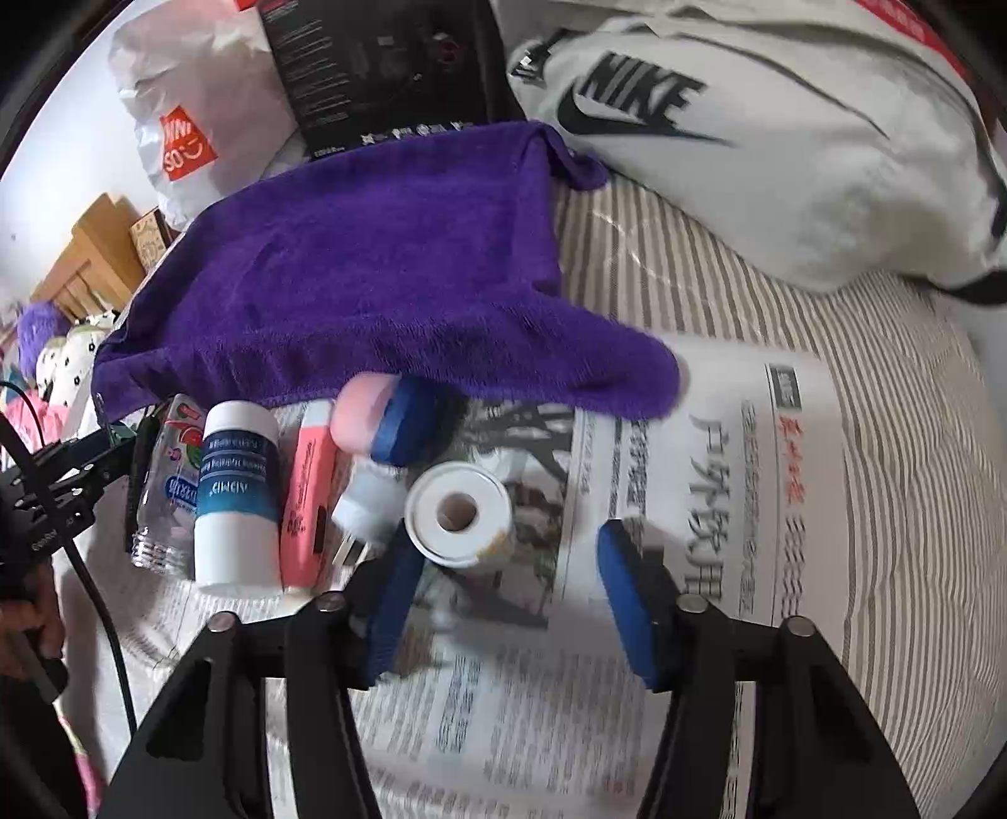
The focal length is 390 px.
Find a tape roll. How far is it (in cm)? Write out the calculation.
Position in the image: (459, 516)
Edges: (405, 516), (512, 516)
Apparent size = 512 - 405 = 107 px
Actual size ≈ 3.0 cm
Depth = focal length · actual size / apparent size = 390 · 3.0 / 107 = 10.9 cm
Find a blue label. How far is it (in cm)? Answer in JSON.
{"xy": [239, 470], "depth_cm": 11.6}
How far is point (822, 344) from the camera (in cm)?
15.3
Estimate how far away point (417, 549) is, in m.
0.105
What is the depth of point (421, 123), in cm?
27.7
